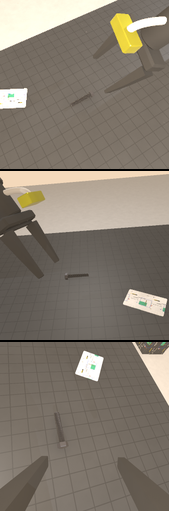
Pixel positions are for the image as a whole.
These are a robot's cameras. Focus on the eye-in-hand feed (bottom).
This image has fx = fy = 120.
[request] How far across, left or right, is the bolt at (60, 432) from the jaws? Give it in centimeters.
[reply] 3.7cm to the left
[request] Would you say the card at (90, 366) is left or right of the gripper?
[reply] Right
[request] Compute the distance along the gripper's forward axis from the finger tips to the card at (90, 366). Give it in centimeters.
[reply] ~17.1cm
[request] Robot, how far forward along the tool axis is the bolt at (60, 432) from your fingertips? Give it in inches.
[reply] ~2.1in
